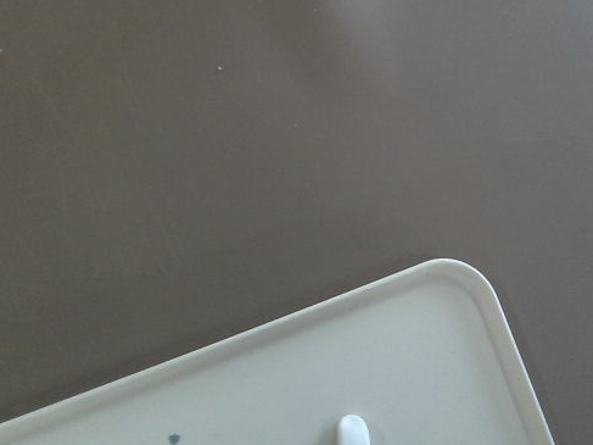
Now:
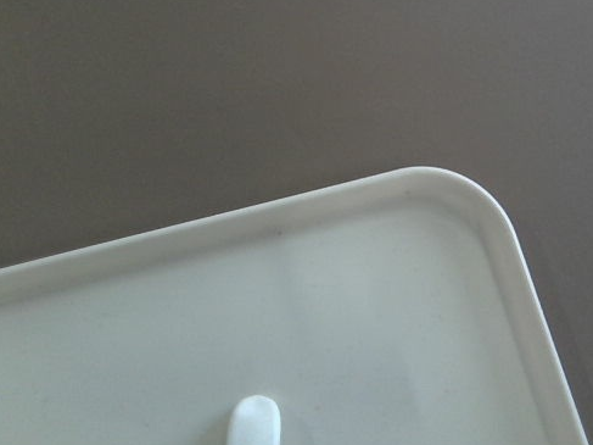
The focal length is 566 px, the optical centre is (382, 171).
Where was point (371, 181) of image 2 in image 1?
[407, 271]
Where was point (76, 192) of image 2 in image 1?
[213, 294]
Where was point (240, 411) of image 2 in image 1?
[342, 425]
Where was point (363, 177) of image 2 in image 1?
[398, 267]
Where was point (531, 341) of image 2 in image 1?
[510, 363]
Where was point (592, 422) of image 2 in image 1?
[547, 407]
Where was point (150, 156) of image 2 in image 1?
[259, 265]
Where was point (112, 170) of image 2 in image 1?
[235, 276]
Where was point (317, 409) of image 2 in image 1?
[386, 419]
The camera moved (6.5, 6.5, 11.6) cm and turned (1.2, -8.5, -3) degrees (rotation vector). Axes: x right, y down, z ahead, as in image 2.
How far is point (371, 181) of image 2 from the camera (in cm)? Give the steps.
In image 1: (407, 271)
Lens distortion: small
With the camera's turn undone = (407, 271) rotated by (-1.2, 8.5, 3) degrees = (487, 289)
Shift in x = 487 - 371 = 116 px
Pixels from centre = 487 - 382 = 105 px
Depth = (focal length * move right - pixels from centre * move ahead) / shift = (566 * 6.5 - 105 * 11.6) / 116 = (3679 - 1218) / 116 = 2461 / 116 = 21.2 cm
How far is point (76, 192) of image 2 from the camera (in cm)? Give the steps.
In image 1: (213, 294)
Lens distortion: small
With the camera's turn undone = (213, 294) rotated by (-1.2, 8.5, 3) degrees = (294, 296)
Shift in x = 294 - 76 = 218 px
Pixels from centre = 294 - 382 = -88 px
Depth = (focal length * move right - pixels from centre * move ahead) / shift = (566 * 6.5 - (-88) * 11.6) / 218 = (3679 - (-1020.8)) / 218 = 4699.8 / 218 = 21.6 cm
